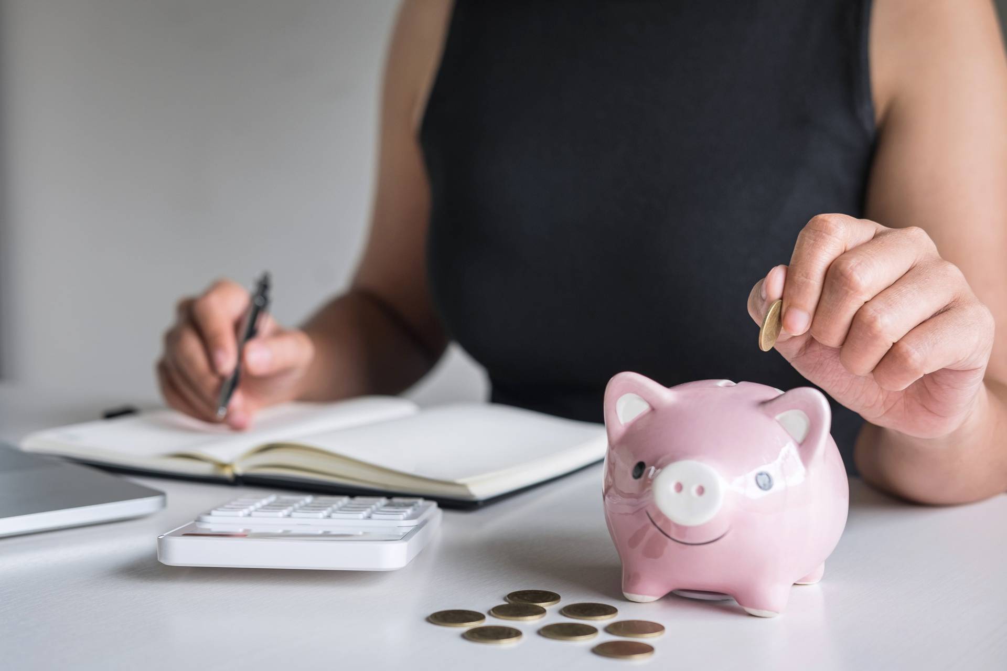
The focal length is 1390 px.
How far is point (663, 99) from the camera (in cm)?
91.2
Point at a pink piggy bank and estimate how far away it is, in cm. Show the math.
Pixel: (720, 488)
Opposite edges: (609, 443), (839, 536)
Apparent span = √((839 − 609)² + (536 − 443)²) = 248 px
Real span ≈ 9.3 cm
Distance from the camera = focal length × real span / apparent span = 1390 × 9.3 / 248 = 52.1 cm
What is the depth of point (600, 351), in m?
0.943
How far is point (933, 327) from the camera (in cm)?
55.4
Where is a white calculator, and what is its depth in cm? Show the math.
Pixel: (304, 533)
Opposite edges: (157, 541), (439, 525)
Apparent span = √((439 − 157)² + (541 − 525)²) = 282 px
Real span ≈ 11.7 cm
Distance from the camera = focal length × real span / apparent span = 1390 × 11.7 / 282 = 57.7 cm
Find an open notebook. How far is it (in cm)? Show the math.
Pixel: (347, 448)
Opposite edges: (21, 444), (601, 453)
Apparent span = √((601 − 21)² + (453 − 444)²) = 580 px
Real span ≈ 31.3 cm
Distance from the camera = focal length × real span / apparent span = 1390 × 31.3 / 580 = 75.0 cm
